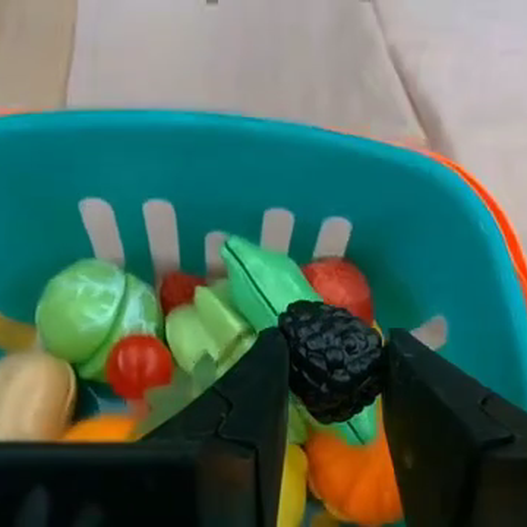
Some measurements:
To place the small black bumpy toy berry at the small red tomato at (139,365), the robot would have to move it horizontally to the left in the image.
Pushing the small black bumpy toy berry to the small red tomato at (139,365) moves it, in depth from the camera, farther
